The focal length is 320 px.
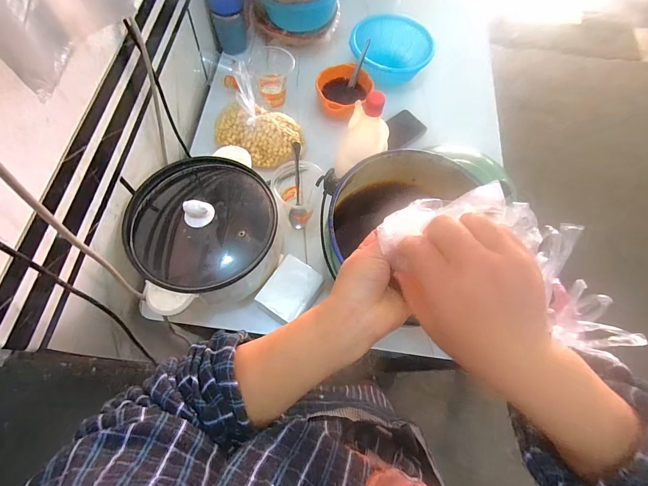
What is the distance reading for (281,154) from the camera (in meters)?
0.667

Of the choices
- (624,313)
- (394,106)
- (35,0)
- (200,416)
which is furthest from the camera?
(624,313)

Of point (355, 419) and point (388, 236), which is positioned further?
point (355, 419)

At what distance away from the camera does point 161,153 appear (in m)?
0.583

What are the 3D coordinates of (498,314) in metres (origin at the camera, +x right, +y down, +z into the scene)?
(0.111, 0.046, 0.209)

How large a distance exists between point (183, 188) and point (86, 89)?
191mm

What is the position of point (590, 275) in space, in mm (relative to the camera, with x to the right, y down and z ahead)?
(1334, 166, 1672)

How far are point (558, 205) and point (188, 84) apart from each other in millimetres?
2036

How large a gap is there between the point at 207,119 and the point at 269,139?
0.649 feet

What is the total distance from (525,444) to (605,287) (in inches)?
71.74

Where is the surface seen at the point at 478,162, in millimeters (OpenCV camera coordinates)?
(318, -166, 682)

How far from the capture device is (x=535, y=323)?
0.212 m

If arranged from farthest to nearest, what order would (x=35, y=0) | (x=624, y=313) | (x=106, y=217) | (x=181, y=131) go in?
(x=624, y=313)
(x=181, y=131)
(x=106, y=217)
(x=35, y=0)

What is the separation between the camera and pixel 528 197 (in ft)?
6.414

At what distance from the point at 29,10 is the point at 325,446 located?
1.614ft

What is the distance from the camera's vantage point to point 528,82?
211.7cm

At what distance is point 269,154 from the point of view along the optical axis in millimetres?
664

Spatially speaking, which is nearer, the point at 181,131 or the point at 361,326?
the point at 361,326

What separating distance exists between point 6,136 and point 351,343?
0.385 metres

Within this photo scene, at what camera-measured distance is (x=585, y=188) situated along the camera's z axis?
185.1 cm

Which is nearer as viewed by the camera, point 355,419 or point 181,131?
point 355,419

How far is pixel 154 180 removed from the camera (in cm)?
52.7

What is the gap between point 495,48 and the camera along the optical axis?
6.861ft
